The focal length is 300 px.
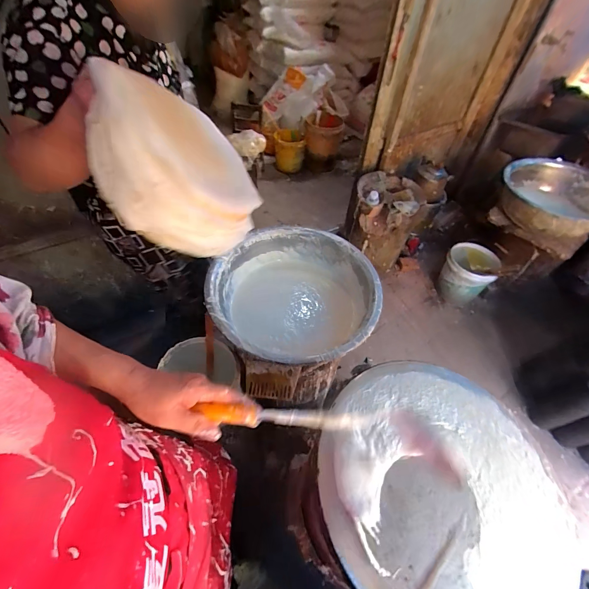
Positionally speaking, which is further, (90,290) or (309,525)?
(90,290)

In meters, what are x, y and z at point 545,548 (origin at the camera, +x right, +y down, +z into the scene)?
(0.346, 0.351, 0.415)

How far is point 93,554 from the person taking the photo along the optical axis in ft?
0.666

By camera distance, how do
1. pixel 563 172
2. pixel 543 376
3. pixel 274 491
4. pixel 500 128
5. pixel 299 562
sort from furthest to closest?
pixel 500 128 → pixel 563 172 → pixel 543 376 → pixel 274 491 → pixel 299 562

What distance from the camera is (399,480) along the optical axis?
1.473 ft

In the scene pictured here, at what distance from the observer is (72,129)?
55.9 centimetres

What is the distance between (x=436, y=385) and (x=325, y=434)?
22.8cm

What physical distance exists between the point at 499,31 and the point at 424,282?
1.399 metres

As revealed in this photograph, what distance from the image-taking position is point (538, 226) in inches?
55.70

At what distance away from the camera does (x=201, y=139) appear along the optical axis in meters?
0.556

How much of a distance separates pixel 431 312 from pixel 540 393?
2.048 ft

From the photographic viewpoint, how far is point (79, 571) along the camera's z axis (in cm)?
19.0

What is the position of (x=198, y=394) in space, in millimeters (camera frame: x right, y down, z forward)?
(-109, 113, 340)

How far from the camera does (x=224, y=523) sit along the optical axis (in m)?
0.652

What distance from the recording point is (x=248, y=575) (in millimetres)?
1006

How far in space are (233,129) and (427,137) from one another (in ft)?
4.664

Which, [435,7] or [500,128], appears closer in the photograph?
[435,7]

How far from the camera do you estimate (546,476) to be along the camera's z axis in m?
0.475

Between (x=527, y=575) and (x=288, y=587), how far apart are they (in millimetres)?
899

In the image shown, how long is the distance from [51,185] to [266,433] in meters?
1.163

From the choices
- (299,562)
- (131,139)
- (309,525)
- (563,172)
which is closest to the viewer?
(131,139)

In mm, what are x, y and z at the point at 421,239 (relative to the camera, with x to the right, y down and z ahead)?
(871, -377, 2052)

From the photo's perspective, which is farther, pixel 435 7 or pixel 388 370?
pixel 435 7
